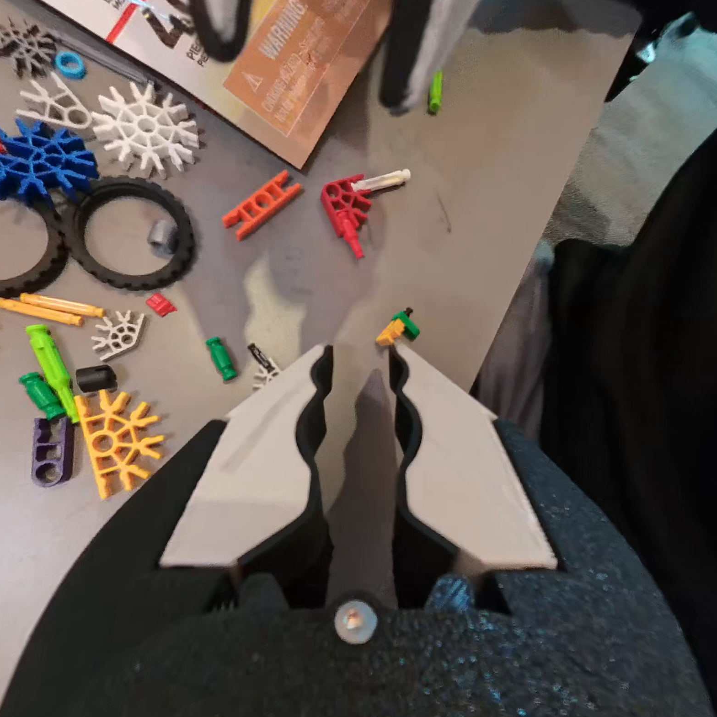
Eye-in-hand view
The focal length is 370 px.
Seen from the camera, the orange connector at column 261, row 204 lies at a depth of 17cm.
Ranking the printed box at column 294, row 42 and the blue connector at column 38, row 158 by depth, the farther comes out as the printed box.
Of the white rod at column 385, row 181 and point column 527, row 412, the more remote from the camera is point column 527, row 412.
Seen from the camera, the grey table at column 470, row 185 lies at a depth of 21cm.
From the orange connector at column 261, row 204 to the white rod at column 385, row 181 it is 6cm.
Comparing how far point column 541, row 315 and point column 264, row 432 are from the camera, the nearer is point column 264, row 432.
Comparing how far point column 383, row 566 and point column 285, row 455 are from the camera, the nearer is point column 285, row 455.
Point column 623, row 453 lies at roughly 23cm from the camera.
